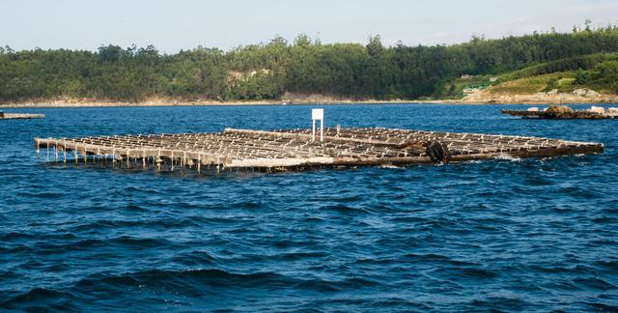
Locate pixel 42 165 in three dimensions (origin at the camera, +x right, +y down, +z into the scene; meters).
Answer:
(-15.43, 0.53, 43.81)

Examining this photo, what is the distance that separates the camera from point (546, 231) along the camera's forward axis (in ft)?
74.0

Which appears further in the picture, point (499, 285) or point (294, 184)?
point (294, 184)

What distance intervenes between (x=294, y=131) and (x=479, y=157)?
17.1 m

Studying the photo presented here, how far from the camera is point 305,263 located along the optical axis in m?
18.7

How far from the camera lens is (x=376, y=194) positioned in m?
30.1

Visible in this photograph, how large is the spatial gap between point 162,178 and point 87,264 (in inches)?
677

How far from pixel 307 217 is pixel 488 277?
8770 mm

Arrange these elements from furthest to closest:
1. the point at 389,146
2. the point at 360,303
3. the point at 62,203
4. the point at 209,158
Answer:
the point at 389,146 → the point at 209,158 → the point at 62,203 → the point at 360,303

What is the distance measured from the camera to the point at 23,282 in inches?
669

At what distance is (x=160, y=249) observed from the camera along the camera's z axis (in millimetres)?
20312

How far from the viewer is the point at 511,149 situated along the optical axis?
41.5 meters

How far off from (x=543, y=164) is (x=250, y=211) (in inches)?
785

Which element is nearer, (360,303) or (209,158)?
(360,303)

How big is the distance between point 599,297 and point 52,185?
25.3 m

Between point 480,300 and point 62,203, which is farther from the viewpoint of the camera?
point 62,203

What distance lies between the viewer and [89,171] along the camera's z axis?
39.5 metres

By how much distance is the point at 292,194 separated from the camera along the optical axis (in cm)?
2997

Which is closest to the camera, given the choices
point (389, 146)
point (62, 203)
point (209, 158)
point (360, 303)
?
point (360, 303)

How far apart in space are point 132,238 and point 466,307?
1047 centimetres

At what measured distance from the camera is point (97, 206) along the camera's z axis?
2802 centimetres

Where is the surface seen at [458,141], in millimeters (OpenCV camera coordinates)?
(9042, -907, 45938)

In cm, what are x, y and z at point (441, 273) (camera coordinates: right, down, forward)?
(310, 274, 1769)
